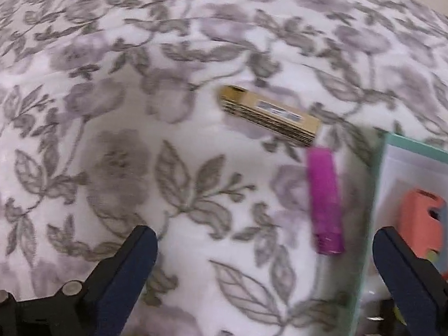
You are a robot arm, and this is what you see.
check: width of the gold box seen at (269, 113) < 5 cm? yes
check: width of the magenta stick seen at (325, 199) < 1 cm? no
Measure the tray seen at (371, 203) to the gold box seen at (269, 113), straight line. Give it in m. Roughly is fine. about 0.10 m
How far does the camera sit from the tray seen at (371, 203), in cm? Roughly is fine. about 19 cm
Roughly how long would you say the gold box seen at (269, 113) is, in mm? about 83 mm
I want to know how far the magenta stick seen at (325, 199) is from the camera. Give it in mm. about 202 mm
